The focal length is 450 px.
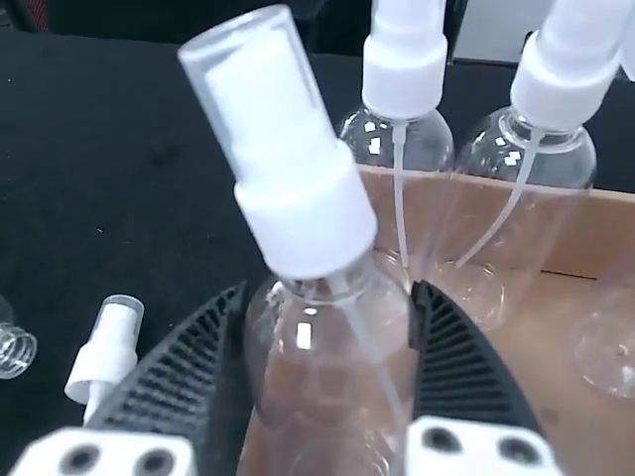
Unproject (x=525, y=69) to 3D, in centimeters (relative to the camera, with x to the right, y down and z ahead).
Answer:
(6.0, -4.5, 12.7)

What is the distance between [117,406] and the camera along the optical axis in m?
0.087

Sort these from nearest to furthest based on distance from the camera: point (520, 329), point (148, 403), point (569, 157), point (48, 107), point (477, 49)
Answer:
point (148, 403) < point (569, 157) < point (520, 329) < point (48, 107) < point (477, 49)

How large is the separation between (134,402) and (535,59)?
0.129 metres

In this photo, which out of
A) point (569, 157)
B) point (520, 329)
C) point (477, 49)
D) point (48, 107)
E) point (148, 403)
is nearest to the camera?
point (148, 403)

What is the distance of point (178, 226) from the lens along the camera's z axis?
0.230m

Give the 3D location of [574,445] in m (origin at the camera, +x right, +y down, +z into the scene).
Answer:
(0.096, 0.078, 0.164)

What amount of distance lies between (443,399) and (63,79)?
1.101 feet

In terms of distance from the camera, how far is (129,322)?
0.181 m

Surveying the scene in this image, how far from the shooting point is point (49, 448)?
74 mm

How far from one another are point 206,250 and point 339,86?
16.2cm

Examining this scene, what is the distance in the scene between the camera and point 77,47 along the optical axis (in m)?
0.348

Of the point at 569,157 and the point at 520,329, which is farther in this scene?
the point at 520,329

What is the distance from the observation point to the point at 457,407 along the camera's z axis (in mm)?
87

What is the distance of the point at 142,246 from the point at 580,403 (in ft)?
0.664

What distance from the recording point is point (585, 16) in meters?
0.105

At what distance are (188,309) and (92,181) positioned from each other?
0.104 metres

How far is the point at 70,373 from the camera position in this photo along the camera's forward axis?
0.185 meters

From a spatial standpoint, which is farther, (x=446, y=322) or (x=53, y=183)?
(x=53, y=183)

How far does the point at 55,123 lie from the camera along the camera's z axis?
0.286 metres

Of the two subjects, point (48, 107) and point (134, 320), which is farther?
point (48, 107)

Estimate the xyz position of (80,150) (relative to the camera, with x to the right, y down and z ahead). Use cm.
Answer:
(-13.7, -4.8, 26.8)

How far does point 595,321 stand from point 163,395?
18.5 centimetres
